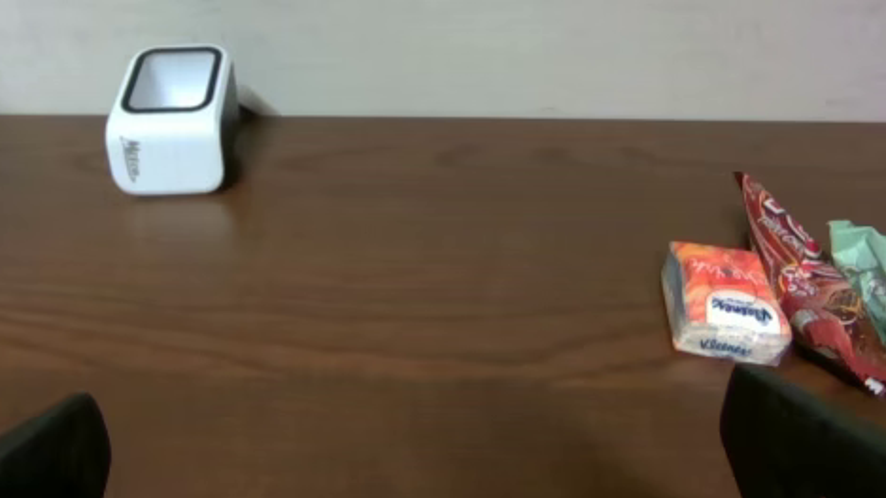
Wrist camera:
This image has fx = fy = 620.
Relative to my fingers, the red packet @ x=820, y=300 is on my right.
Along the tool axis, the white barcode scanner sits beyond the tool tip by 38.0 centimetres.
To center on the white barcode scanner, the arm must translate left.
